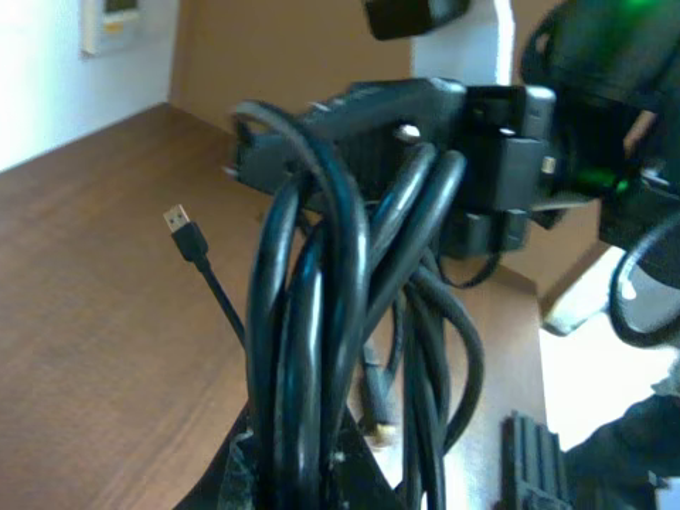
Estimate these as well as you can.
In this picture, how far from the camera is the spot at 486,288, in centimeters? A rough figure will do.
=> Roughly 80 centimeters.
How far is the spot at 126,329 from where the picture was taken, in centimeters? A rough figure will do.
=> Roughly 49 centimeters.
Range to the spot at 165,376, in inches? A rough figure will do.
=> Roughly 18 inches.
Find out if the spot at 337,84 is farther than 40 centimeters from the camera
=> Yes.
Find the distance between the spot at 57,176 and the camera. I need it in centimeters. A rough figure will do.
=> Roughly 63 centimeters.
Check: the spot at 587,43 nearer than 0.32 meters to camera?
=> Yes.
